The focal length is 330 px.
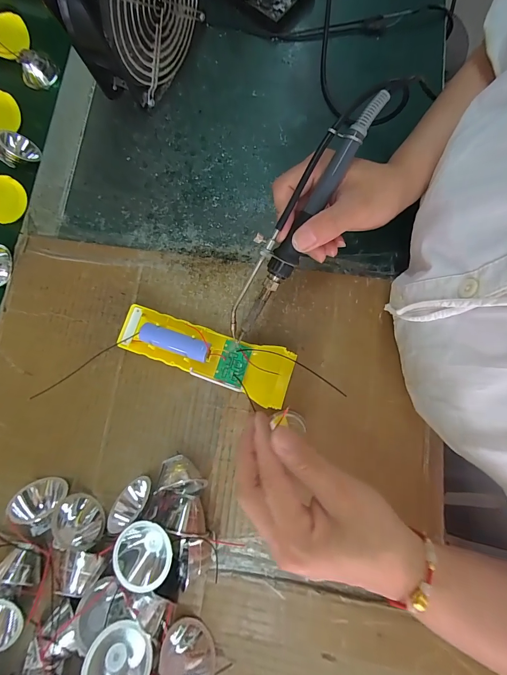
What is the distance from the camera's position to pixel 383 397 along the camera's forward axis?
0.31m

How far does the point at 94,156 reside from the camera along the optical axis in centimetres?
31.9

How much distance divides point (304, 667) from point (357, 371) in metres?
0.23

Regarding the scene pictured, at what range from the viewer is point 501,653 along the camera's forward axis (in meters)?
0.21

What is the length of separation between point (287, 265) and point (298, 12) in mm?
311

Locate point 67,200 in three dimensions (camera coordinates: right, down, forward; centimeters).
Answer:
(-19.4, -14.7, 31.9)

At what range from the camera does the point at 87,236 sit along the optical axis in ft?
1.06

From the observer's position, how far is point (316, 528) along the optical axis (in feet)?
0.70

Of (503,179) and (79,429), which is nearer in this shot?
(503,179)

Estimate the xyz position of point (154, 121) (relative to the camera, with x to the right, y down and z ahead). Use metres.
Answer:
(-0.107, -0.235, 0.316)

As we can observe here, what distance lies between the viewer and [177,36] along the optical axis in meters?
0.28

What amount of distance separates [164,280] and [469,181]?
26.0 cm

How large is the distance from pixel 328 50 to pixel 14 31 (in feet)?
1.12

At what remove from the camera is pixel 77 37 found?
0.23 metres

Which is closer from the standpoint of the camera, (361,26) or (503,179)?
(503,179)

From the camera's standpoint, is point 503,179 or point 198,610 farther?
point 198,610

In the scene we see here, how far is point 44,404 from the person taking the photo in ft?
1.04

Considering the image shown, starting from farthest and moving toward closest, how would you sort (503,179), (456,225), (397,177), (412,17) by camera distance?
(412,17) > (397,177) > (456,225) > (503,179)

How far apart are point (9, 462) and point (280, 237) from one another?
31.2cm

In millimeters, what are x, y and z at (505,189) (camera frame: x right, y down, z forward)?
(142, -86, 175)

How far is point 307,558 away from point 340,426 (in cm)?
12.3

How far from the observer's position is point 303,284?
31.8 centimetres

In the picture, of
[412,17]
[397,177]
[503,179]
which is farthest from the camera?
[412,17]
